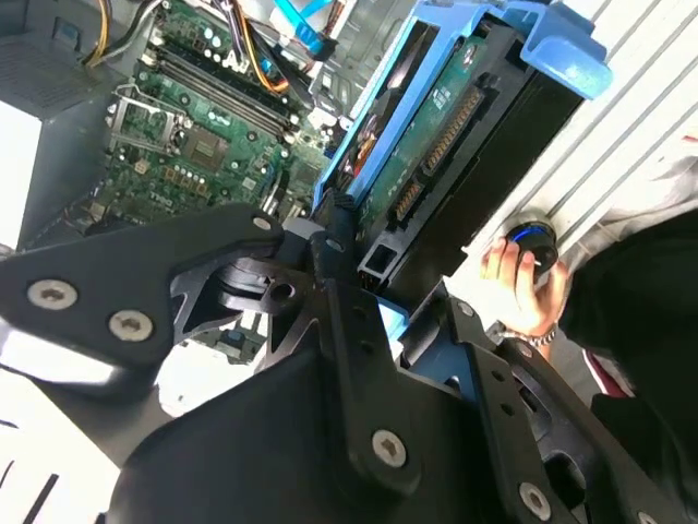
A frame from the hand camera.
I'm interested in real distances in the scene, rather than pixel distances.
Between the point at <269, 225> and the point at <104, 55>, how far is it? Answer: 40.3 centimeters
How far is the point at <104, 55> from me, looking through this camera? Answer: 40.4 centimeters
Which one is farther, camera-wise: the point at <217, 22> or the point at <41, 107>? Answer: the point at <217, 22>
